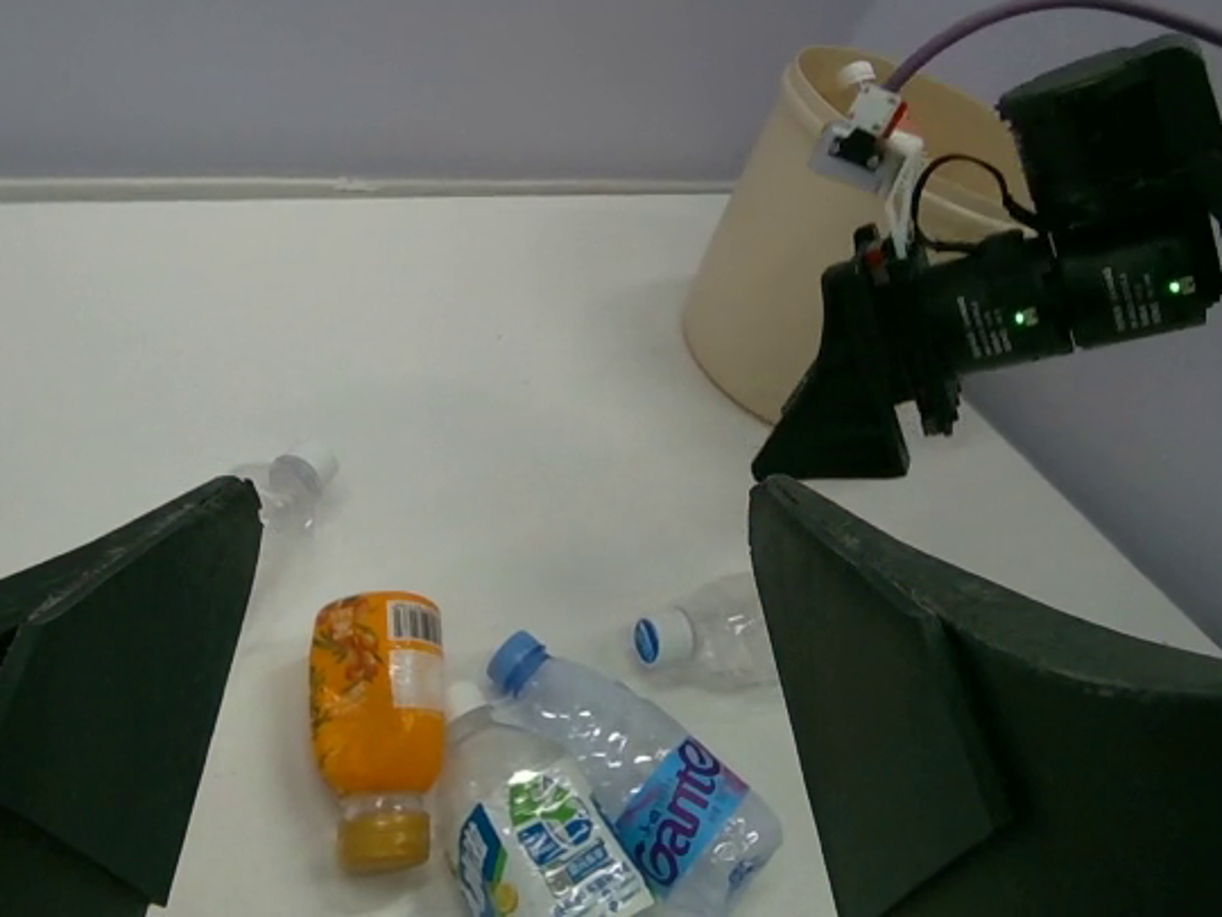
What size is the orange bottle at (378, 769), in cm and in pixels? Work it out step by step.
Physical size: about 11.8 cm
Opposite edges: (373, 594), (382, 870)
Apparent size = sqrt((382 - 373)^2 + (870 - 594)^2) = 276 px
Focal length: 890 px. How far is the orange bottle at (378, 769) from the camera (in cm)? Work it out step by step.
Depth = focal length * physical size / apparent size = 890 * 11.8 / 276 = 38.1 cm
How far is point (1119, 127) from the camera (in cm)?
34.1
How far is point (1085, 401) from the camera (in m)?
0.815
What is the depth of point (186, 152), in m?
0.745
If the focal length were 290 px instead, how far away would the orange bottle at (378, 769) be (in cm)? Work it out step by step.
Depth = focal length * physical size / apparent size = 290 * 11.8 / 276 = 12.4 cm
